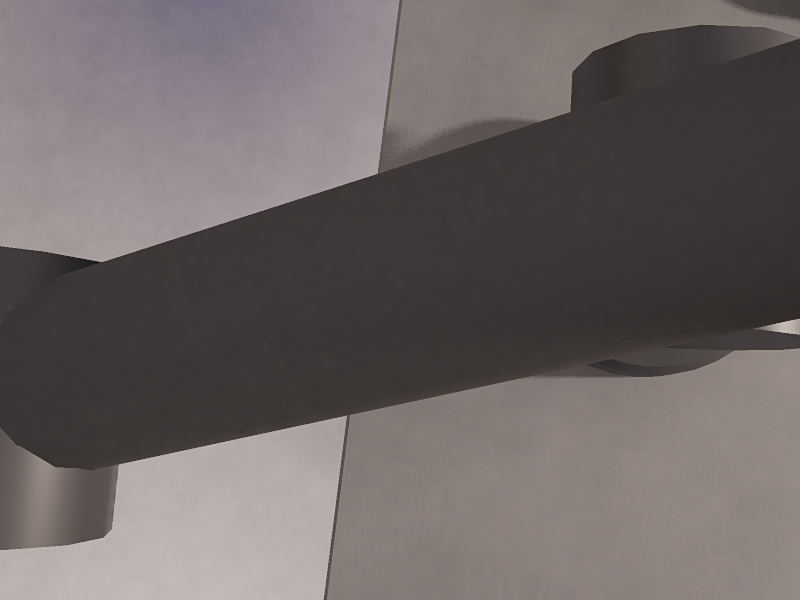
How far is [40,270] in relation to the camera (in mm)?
333

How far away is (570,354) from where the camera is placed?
26.4 cm

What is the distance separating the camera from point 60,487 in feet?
1.105

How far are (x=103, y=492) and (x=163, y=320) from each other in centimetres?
10.7

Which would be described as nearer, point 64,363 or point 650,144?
point 650,144

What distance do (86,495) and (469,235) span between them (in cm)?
19.8

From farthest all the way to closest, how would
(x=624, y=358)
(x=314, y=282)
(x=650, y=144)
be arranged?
(x=624, y=358)
(x=314, y=282)
(x=650, y=144)

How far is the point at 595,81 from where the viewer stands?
13.73 inches

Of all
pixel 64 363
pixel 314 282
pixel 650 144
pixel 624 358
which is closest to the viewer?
pixel 650 144

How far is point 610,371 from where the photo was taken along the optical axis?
45.4 cm

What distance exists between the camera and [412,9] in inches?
19.61

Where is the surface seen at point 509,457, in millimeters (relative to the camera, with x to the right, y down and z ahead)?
(58, 84, 463)

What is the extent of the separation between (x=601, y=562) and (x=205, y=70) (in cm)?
114.1

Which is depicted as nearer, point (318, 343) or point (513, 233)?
point (513, 233)

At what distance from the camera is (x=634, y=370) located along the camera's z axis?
43.3cm

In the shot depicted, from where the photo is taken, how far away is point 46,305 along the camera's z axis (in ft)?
1.051

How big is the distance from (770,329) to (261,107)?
1.166 meters

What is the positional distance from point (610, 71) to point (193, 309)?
185mm

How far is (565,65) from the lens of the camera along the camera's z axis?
48.8 cm

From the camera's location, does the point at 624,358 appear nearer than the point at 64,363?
No

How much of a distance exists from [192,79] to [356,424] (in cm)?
105.6

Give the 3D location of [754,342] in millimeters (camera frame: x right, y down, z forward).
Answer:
(144, 17, 354)

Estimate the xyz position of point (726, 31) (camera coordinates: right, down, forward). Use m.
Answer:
(0.120, -0.099, 0.321)
